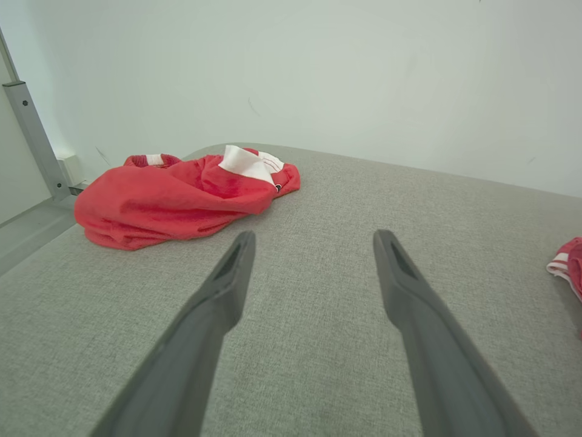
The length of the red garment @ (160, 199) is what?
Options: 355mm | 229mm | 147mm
229mm
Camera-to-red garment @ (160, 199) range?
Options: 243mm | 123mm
243mm
